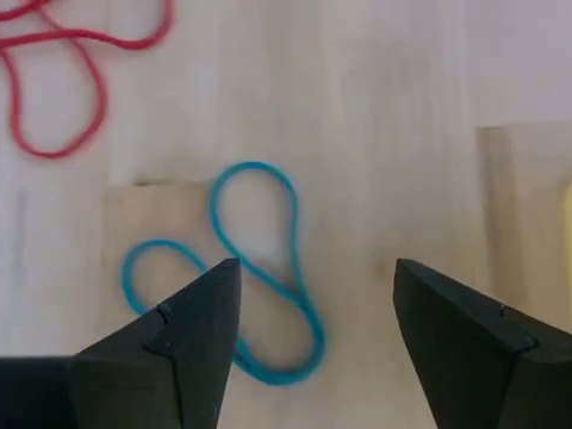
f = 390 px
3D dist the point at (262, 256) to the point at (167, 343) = 2.9 inches.
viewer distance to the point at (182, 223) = 5.4 inches.
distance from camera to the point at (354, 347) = 5.0 inches.
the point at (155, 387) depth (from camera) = 2.0 inches.
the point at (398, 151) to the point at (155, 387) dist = 4.2 inches.
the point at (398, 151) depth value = 5.2 inches.
